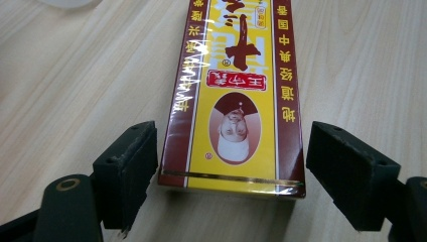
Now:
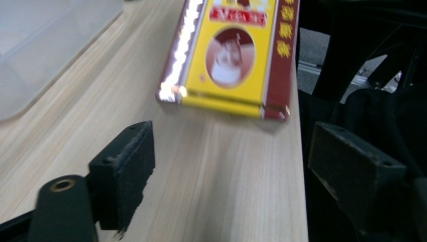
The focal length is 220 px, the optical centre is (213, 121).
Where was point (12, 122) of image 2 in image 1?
[86, 14]
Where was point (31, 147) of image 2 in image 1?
[106, 44]
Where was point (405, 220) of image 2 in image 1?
on the gripper
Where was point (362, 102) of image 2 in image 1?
out of view
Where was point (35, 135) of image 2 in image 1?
[110, 31]
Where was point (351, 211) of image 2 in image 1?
on the gripper
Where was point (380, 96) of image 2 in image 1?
out of view
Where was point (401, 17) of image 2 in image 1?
out of view
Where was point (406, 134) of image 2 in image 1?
out of view
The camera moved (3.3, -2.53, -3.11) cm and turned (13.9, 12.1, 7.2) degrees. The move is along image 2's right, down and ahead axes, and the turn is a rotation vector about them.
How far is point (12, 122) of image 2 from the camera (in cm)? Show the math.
In image 1: (86, 14)
Lens distortion: small
Corrected for the turn = (86, 14) rotated by (-13.9, -12.1, -7.2) degrees = (18, 83)
Shift in y = 83 - 122 = -39 px
Pixels from centre = 83 - 121 = -38 px
Depth = (focal length * move down - pixels from centre * move ahead) / shift = (220 * (-2.53) - (-38) * (-3.11)) / (-39) = (-556.6 - 118.18) / (-39) = -674.78 / (-39) = 17.3 cm
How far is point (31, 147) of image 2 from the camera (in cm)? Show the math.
In image 1: (106, 44)
Lens distortion: small
Corrected for the turn = (106, 44) rotated by (-13.9, -12.1, -7.2) degrees = (42, 112)
Shift in y = 112 - 147 = -35 px
Pixels from centre = 112 - 121 = -9 px
Depth = (focal length * move down - pixels from centre * move ahead) / shift = (220 * (-2.53) - (-9) * (-3.11)) / (-35) = (-556.6 - 27.99) / (-35) = -584.59 / (-35) = 16.7 cm
